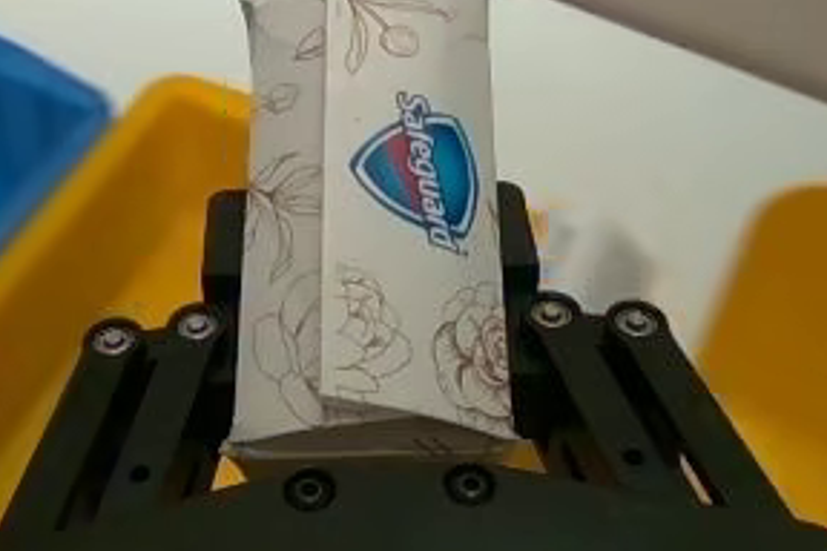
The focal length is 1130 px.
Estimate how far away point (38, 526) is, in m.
0.128
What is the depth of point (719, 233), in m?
0.448
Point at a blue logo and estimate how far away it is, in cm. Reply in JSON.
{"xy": [417, 167], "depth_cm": 15.4}
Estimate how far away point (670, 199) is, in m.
0.456
